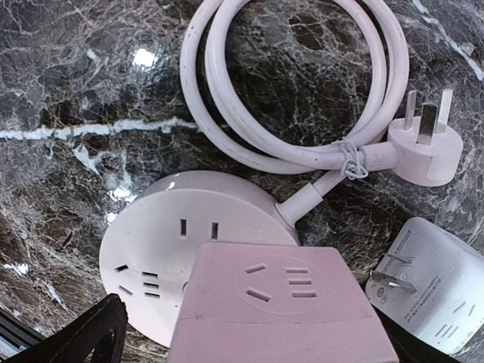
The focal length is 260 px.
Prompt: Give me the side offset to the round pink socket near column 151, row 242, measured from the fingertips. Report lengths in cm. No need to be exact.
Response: Left by 4cm.

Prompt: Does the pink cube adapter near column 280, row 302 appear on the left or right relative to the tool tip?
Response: Right.

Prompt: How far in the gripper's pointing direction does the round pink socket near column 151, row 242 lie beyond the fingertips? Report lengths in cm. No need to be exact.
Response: 2cm.

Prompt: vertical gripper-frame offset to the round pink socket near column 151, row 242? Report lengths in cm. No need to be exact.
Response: Up by 2cm.

